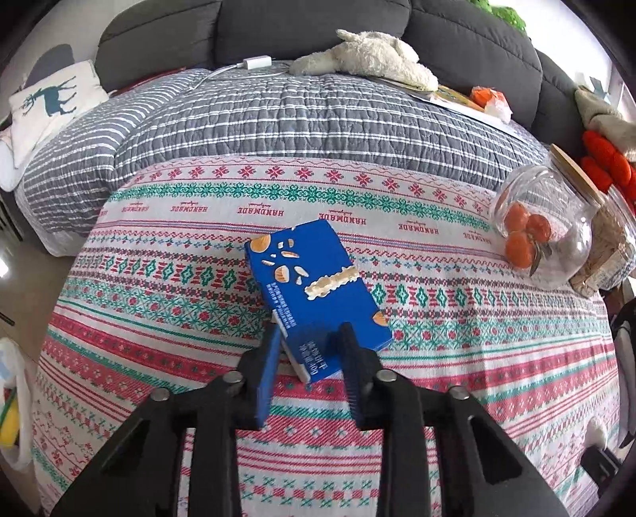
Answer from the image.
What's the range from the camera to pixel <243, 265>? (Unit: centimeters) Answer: The depth is 17.7 centimeters.
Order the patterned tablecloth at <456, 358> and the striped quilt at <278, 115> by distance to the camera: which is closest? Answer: That would be the patterned tablecloth.
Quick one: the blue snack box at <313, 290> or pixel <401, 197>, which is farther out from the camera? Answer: Looks like pixel <401, 197>.
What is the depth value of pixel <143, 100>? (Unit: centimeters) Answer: Looks like 33.9 centimeters.
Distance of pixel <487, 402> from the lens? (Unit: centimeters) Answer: I'd say 12.0 centimeters.
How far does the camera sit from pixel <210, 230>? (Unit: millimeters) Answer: It's roughly 193 millimeters from the lens.
